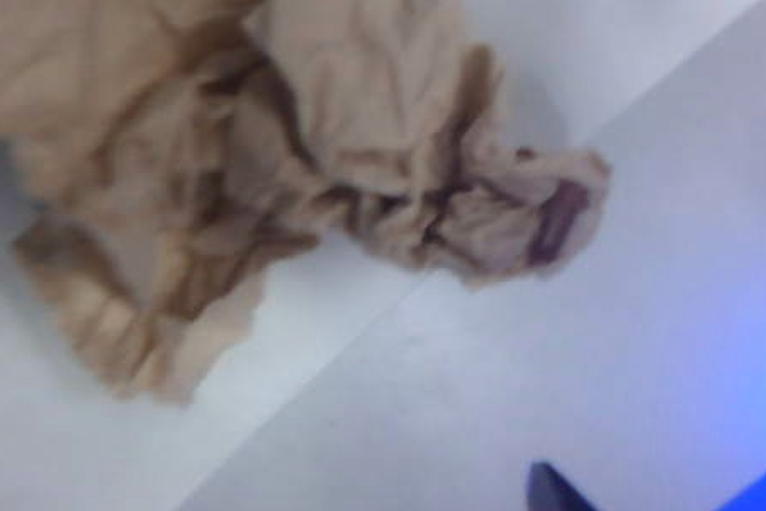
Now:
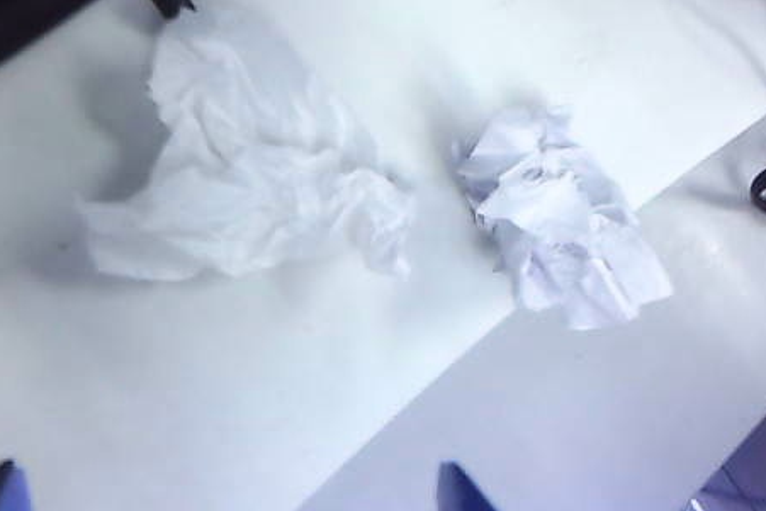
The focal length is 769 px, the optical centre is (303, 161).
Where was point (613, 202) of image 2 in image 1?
out of view
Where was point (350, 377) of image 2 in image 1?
[565, 29]
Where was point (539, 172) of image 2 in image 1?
out of view
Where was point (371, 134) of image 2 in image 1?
out of view
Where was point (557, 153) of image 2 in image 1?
out of view
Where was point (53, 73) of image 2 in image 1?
out of view
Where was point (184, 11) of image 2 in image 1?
out of view
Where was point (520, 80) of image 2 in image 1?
out of view
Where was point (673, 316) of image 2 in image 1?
out of view
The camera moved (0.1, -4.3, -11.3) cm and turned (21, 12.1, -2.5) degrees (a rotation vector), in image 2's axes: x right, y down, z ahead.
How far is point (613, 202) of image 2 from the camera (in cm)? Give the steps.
Same point in image 1: out of view, so can't triangulate
Depth by eye ≈ 27.3 cm
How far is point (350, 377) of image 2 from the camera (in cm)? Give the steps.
Same point in image 1: (565, 29)
Lens distortion: small
With the camera's turn undone = (565, 29) rotated by (-21, -12.1, 2.5) degrees = (392, 322)
Shift in y = 322 - 377 = -55 px
Pixels from centre = 322 - 161 = 161 px
Depth = (focal length * move down - pixels from centre * move ahead) / shift = (769 * (-4.3) - 161 * (-11.3)) / (-55) = (-3306.7 - (-1819.3)) / (-55) = -1487.4 / (-55) = 27.0 cm
